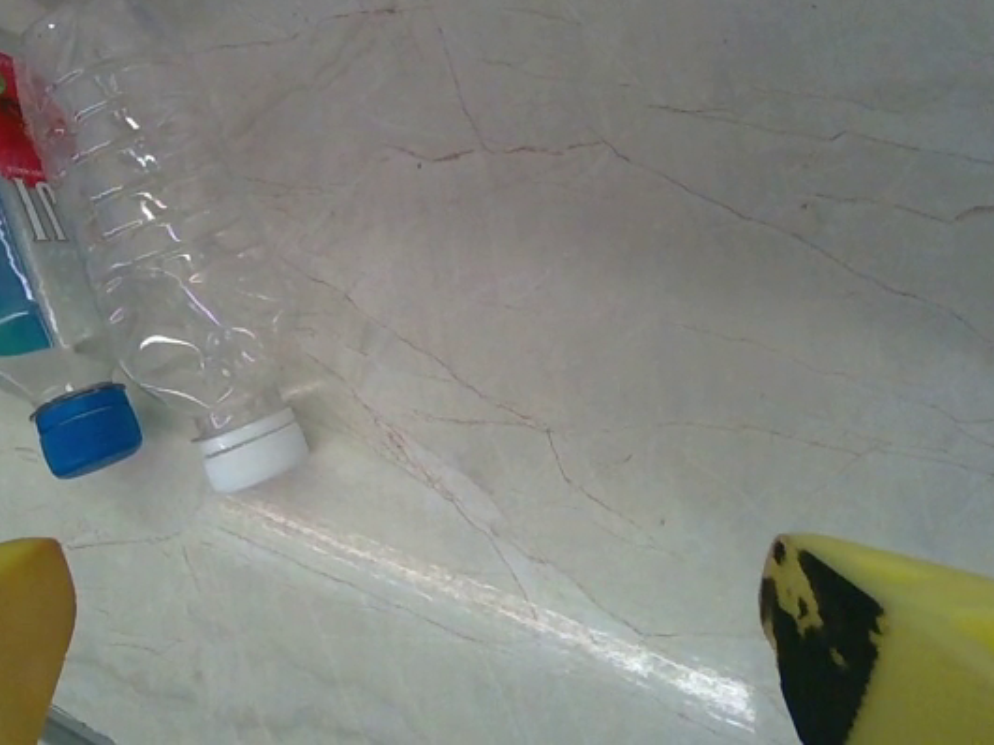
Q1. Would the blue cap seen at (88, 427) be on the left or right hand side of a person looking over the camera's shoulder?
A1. left

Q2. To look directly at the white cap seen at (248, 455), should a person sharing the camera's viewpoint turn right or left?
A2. left

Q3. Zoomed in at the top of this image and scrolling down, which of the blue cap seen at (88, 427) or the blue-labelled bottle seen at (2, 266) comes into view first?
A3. the blue-labelled bottle

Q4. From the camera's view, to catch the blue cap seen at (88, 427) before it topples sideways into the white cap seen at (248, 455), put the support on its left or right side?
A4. right

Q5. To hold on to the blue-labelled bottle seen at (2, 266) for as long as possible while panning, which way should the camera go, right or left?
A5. left

